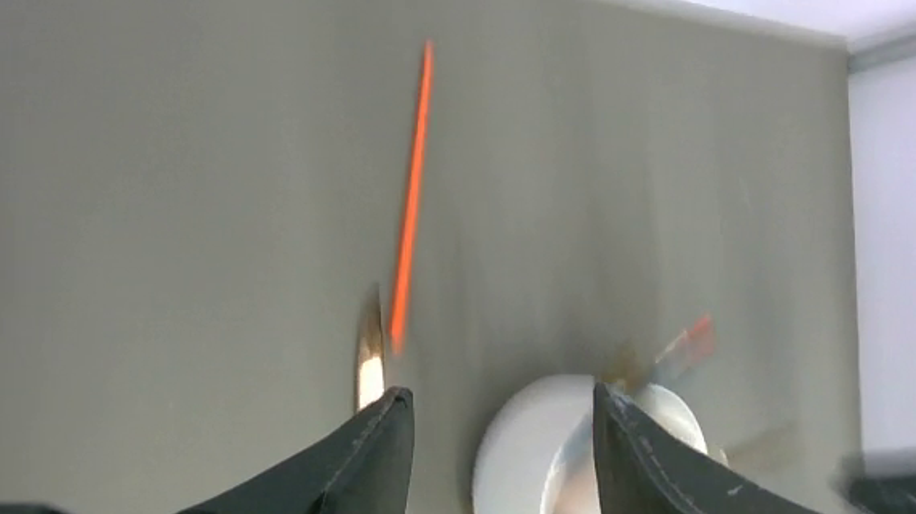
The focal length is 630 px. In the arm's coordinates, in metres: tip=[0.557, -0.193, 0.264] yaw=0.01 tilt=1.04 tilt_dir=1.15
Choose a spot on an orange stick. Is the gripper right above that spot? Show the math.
Orange stick: at (404, 265)
Spot straight below the gripper: (254, 366)
Error right in the picture ~ 0.089 m
Error up in the picture ~ 0.061 m
Picture right, in the arm's axes = (cos(yaw), sin(yaw)) = (cos(0.01), sin(0.01)) = (1.000, 0.010)
Picture up, in the arm's axes = (-sin(yaw), cos(yaw)) = (-0.010, 1.000)
Move = error right * picture right + error up * picture up = 0.089 * (1.000, 0.010) + 0.061 * (-0.010, 1.000) = (0.088, 0.062) m
Goal = tip + move = (0.557, -0.193) + (0.088, 0.062) = (0.645, -0.131) m
Length of the move = sqrt(0.088**2 + 0.062**2) = 0.108 m
Lined up (within 0.02 m)? 0.108 >= 0.02, so no
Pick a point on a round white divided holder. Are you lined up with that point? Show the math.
Round white divided holder: at (537, 495)
Spot straight below the gripper: (254, 366)
Error right in the picture ~ 0.132 m
Error up in the picture ~ -0.072 m
Picture right, in the arm's axes = (cos(yaw), sin(yaw)) = (cos(0.01), sin(0.01)) = (1.000, 0.010)
Picture up, in the arm's axes = (-sin(yaw), cos(yaw)) = (-0.010, 1.000)
Move = error right * picture right + error up * picture up = 0.132 * (1.000, 0.010) + (-0.072) * (-0.010, 1.000) = (0.133, -0.071) m
Goal = tip + move = (0.557, -0.193) + (0.133, -0.071) = (0.690, -0.264) m
Length of the move = sqrt(0.133**2 + (-0.071)**2) = 0.151 m
Lined up (within 0.02 m)? 0.151 >= 0.02, so no
